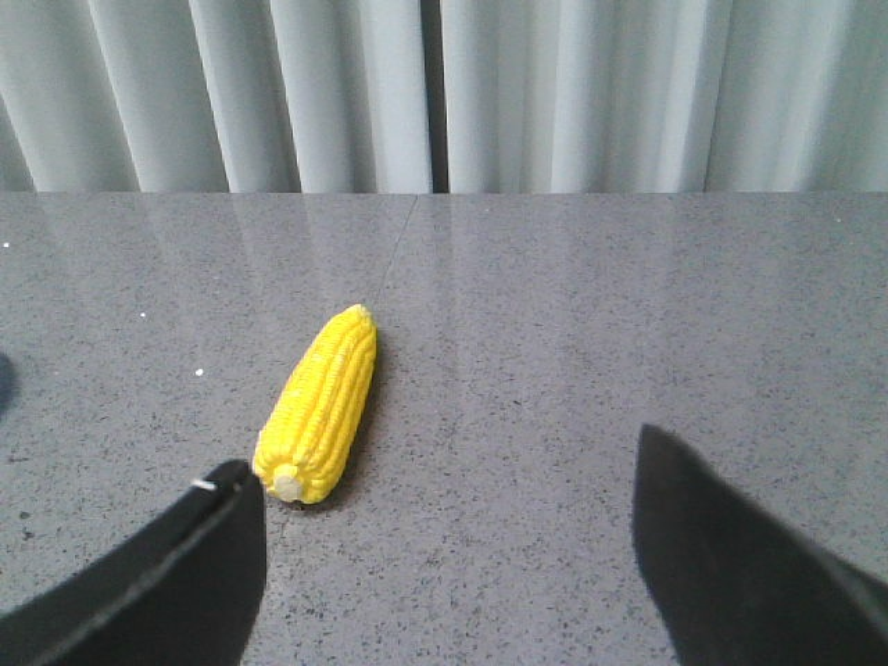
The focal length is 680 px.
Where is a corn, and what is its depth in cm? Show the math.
Location: (303, 443)
Edges: (283, 390), (360, 415)
Span in the image = sqrt((360 - 283)^2 + (415 - 390)^2) = 81 px
Real span: about 4.7 cm
Distance = focal length * real span / span in the image = 680 * 4.7 / 81 = 39.5 cm
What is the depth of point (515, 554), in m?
0.351
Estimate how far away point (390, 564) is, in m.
0.349
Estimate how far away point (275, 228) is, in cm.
70.3
